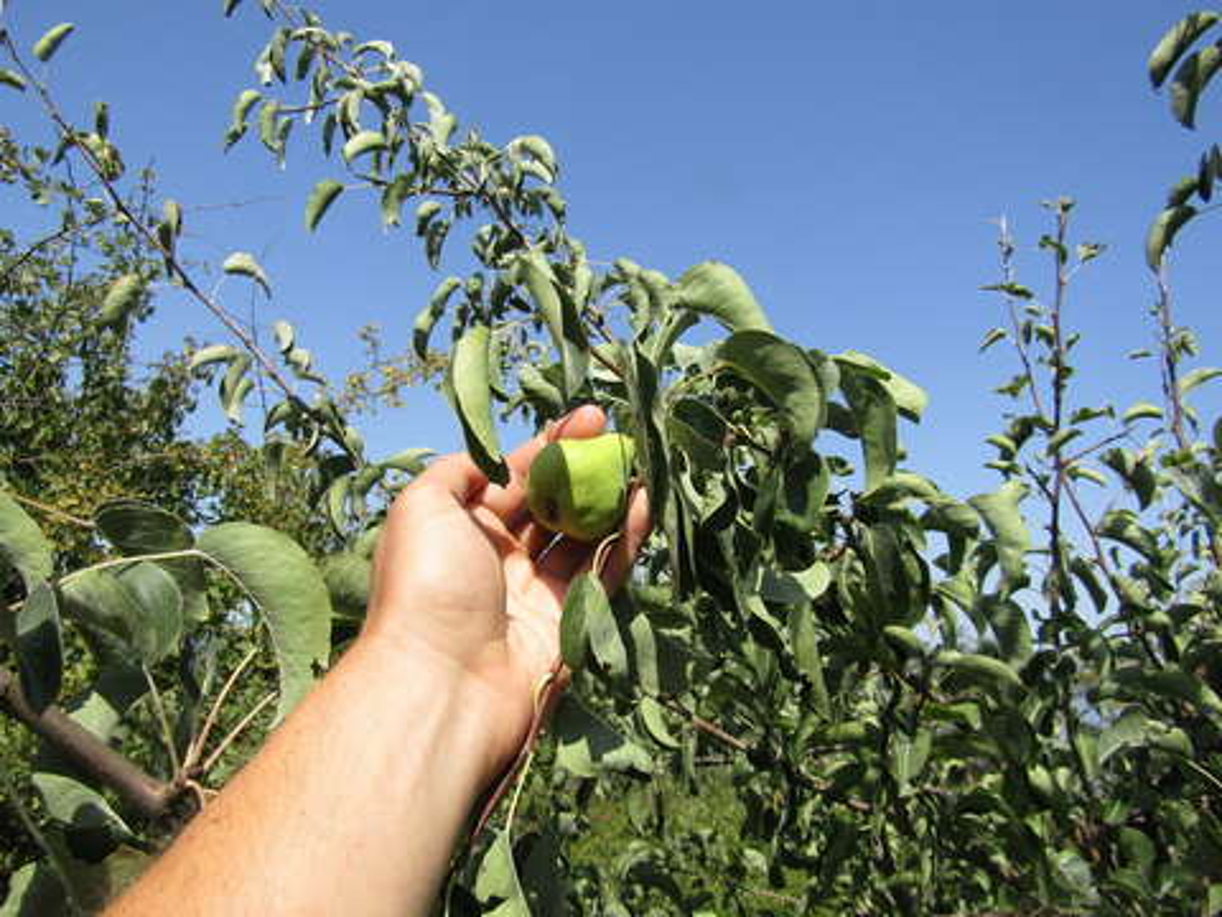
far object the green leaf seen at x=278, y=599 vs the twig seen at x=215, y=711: twig
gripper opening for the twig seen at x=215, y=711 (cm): 0.3
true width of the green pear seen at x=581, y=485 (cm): 4.5
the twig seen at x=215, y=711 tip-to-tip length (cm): 5.8
